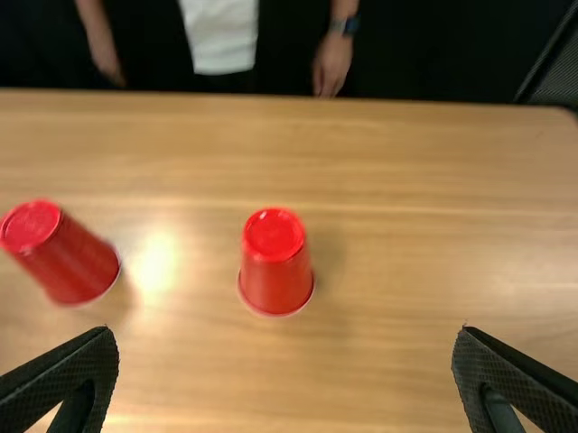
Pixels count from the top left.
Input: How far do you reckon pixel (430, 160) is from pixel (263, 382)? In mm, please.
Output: 405
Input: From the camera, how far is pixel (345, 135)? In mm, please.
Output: 576
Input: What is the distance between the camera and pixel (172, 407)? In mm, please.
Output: 363
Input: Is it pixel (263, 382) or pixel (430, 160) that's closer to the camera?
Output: pixel (263, 382)
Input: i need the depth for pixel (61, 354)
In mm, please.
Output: 74
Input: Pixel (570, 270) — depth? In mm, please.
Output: 445
